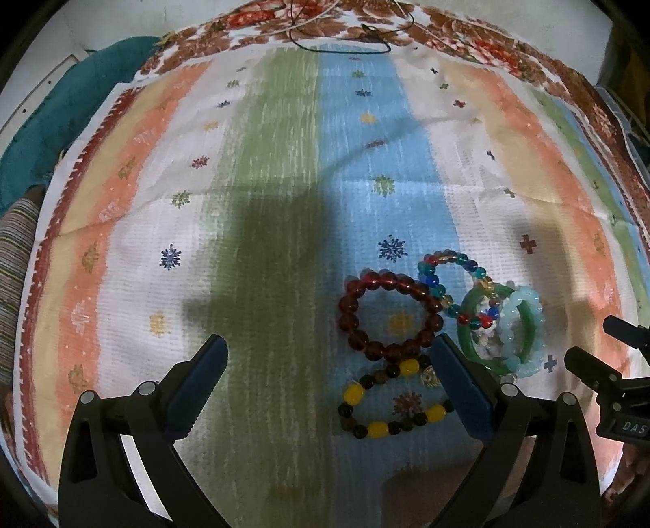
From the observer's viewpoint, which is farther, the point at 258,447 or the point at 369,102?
the point at 369,102

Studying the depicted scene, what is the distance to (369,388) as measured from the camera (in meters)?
0.148

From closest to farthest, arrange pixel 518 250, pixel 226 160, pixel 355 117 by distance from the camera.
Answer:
pixel 518 250 → pixel 226 160 → pixel 355 117

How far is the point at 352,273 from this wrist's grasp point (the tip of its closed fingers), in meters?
0.063

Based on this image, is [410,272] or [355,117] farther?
[355,117]

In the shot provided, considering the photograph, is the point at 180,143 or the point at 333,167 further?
the point at 180,143

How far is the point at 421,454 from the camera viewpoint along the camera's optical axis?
13.2 centimetres

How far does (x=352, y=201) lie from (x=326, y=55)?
1.125ft

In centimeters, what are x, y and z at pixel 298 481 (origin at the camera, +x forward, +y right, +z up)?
(12.0, -2.0, -14.2)

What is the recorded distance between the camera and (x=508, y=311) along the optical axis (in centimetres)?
16.5

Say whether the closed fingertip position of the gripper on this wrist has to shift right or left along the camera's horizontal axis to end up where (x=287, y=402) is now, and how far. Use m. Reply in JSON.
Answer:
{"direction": "left", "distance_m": 0.027}

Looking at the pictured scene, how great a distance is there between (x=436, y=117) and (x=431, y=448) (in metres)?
0.345

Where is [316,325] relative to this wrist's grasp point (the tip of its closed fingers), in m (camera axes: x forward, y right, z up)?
(0.037, -0.009, -0.004)

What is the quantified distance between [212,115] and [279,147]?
0.133m

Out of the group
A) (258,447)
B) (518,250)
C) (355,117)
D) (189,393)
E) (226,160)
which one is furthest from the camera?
(355,117)

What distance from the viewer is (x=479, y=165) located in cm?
21.9

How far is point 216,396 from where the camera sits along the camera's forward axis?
0.471 feet

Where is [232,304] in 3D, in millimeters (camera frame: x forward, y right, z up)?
(171, -70, -26)

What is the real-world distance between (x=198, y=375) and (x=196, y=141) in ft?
0.895

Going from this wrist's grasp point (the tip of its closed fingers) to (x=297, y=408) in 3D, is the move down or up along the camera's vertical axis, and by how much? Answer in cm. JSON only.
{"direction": "down", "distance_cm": 5.7}

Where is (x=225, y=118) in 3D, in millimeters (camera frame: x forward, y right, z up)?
(253, -129, 187)

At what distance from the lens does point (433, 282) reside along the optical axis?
0.172 metres

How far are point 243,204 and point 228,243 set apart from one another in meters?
0.039

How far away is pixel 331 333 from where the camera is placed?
0.544 ft

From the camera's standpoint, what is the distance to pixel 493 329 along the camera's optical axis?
162 millimetres

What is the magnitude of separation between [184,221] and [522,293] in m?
0.301

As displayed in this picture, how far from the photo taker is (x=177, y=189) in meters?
0.211
